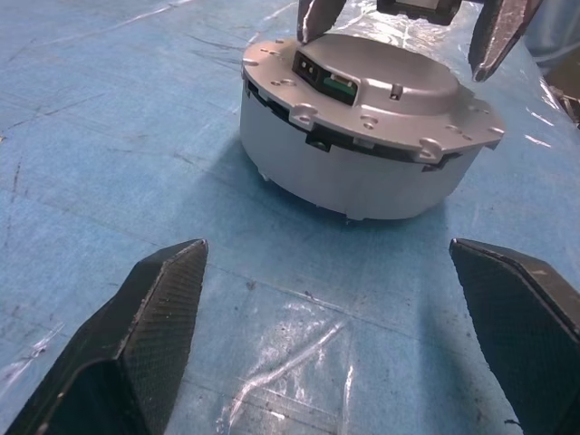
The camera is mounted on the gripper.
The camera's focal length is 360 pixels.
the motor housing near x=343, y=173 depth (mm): 107
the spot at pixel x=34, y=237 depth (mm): 104
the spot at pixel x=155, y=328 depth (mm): 67
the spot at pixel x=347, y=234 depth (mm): 126
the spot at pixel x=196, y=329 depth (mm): 93
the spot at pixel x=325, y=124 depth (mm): 98
